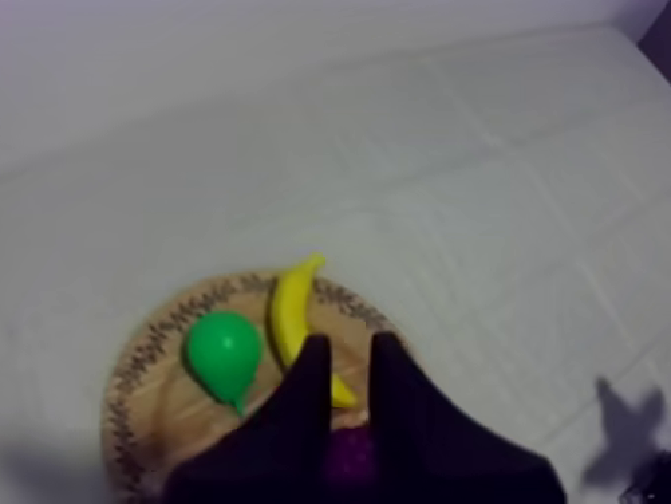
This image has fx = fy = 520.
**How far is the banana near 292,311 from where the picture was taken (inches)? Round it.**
20 inches

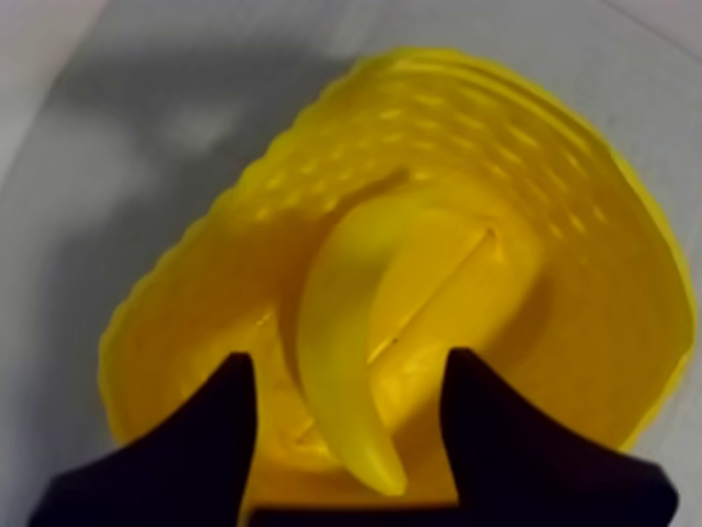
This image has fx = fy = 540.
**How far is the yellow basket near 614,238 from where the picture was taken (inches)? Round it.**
9 inches

